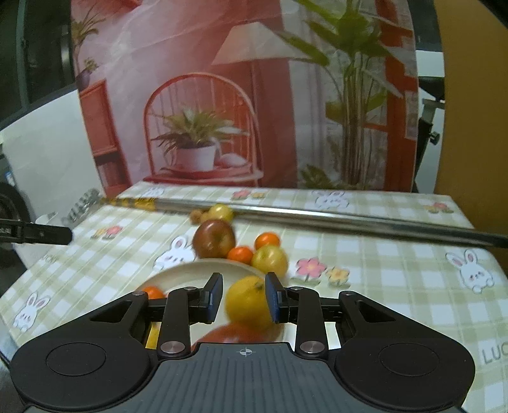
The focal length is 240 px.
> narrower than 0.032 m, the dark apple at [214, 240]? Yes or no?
no
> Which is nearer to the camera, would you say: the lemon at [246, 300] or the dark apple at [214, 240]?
the lemon
